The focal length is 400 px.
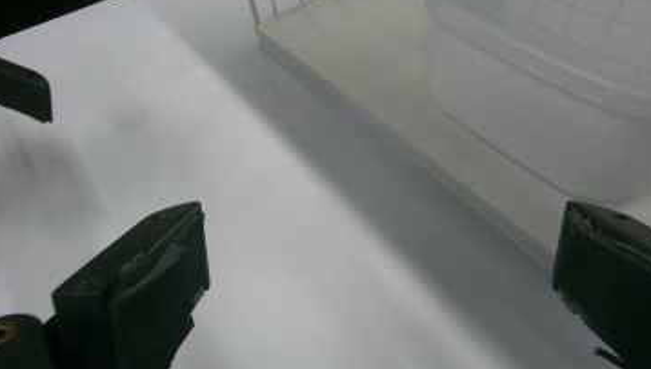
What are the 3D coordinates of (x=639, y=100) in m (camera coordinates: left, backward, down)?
(-0.101, -0.121, -0.027)

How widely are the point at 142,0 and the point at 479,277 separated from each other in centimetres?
37.4

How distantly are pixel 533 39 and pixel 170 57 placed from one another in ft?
0.86

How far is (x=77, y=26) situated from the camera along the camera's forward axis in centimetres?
35.8

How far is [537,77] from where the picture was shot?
144 mm

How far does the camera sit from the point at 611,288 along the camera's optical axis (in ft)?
0.23

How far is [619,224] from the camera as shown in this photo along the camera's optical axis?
0.248 feet

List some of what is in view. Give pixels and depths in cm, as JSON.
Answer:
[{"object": "plastic container", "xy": [544, 115], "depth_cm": 15.4}]

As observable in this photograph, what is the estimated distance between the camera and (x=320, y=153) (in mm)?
232

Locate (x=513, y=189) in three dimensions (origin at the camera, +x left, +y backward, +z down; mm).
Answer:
(-88, -180, 3)

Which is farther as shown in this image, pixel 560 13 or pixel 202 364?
pixel 560 13

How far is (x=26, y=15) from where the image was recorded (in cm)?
40.9

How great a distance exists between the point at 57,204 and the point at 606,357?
284mm

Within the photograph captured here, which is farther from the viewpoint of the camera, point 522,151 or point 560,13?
point 560,13

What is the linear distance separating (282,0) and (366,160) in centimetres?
19.3

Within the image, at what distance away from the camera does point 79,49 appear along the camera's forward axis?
1.097 ft

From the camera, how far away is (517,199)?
17.7cm
